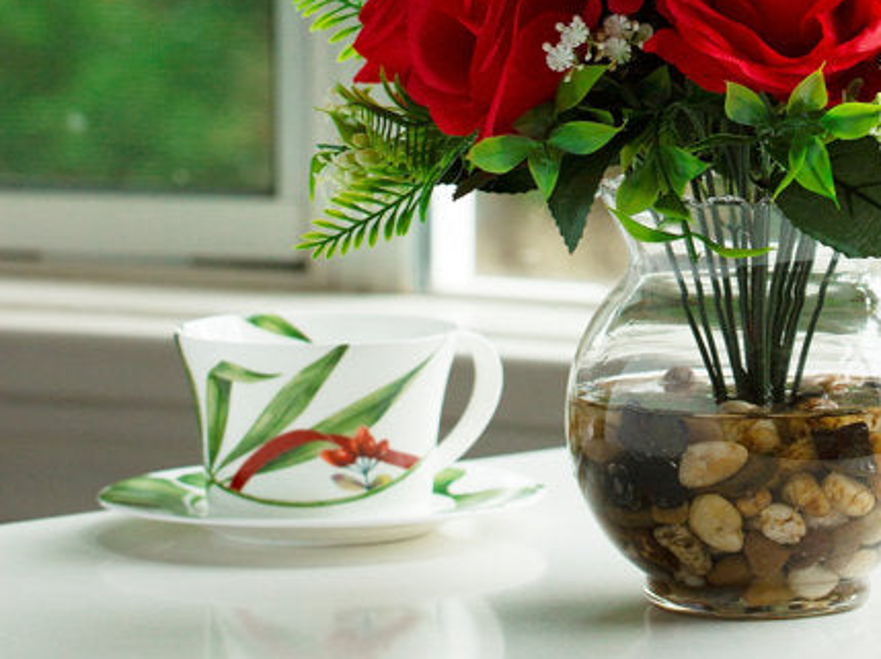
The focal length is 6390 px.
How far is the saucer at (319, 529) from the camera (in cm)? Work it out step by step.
Edge pixels: (98, 504), (534, 498)
True size ≈ 15.0 cm
Apparent size = sqrt((534 - 98)^2 + (504 - 498)^2) = 436 px
Depth = focal length * true size / apparent size = 6390 * 15.0 / 436 = 219.8 cm
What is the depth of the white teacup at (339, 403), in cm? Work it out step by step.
Edge pixels: (196, 405), (502, 391)
True size ≈ 10.4 cm
Apparent size = sqrt((502 - 196)^2 + (405 - 391)^2) = 306 px
Depth = focal length * true size / apparent size = 6390 * 10.4 / 306 = 217.2 cm
